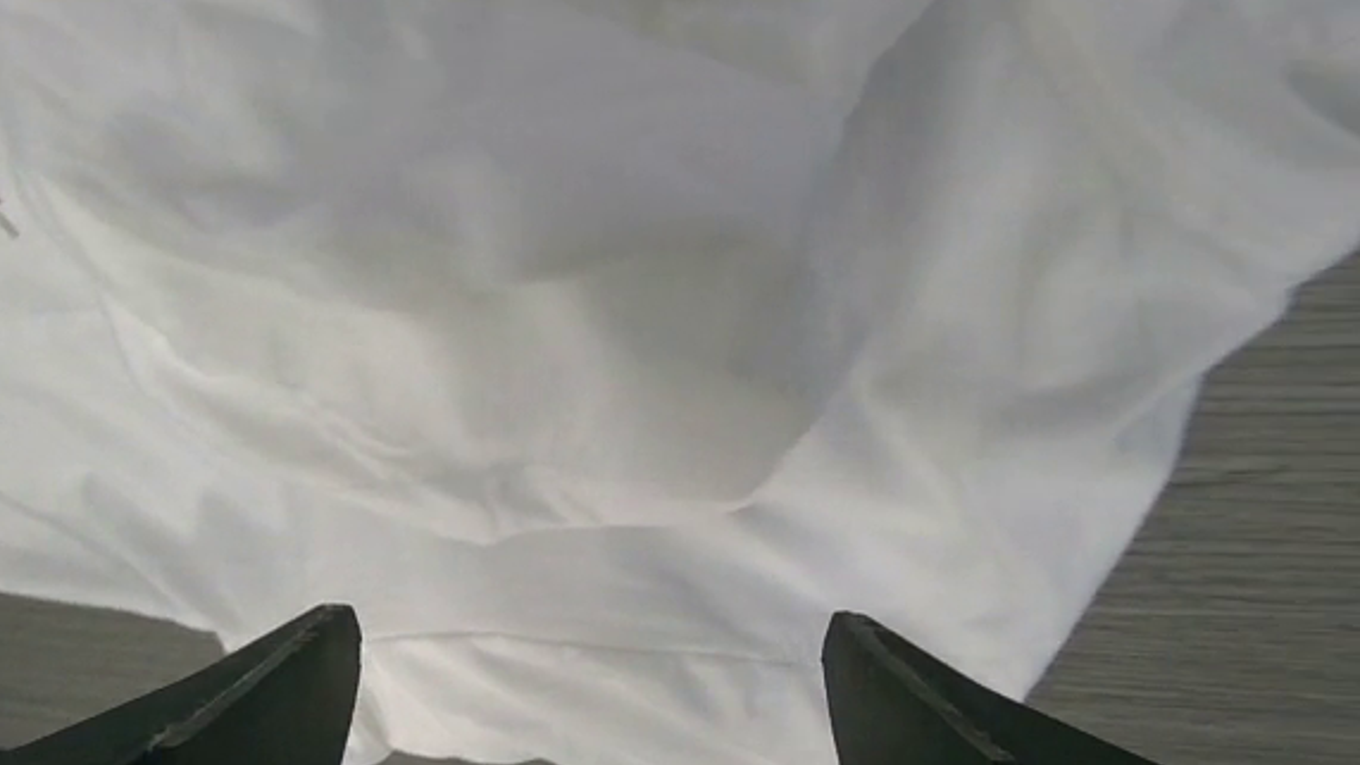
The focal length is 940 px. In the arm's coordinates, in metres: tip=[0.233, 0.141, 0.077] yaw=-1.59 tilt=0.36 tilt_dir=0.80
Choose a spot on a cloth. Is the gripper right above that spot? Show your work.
Cloth: at (603, 315)
Where the gripper would land: (673, 424)
Offset right in the picture ≈ -0.015 m
Offset up in the picture ≈ 0.024 m
Picture right, in the arm's axes = (cos(yaw), sin(yaw)) = (cos(-1.59), sin(-1.59)) = (-0.019, -1.000)
Picture up, in the arm's axes = (-sin(yaw), cos(yaw)) = (1.000, -0.019)
Move = offset right × picture right + offset up × picture up = -0.015 × (-0.019, -1.000) + 0.024 × (1.000, -0.019) = (0.024, 0.015) m
Goal = tip + move = (0.233, 0.141) + (0.024, 0.015) = (0.257, 0.156) m
Length of the move = √(0.024² + 0.015²) = 0.028 m
Lined up (within 0.02 m)? 0.028 ≥ 0.02, so no
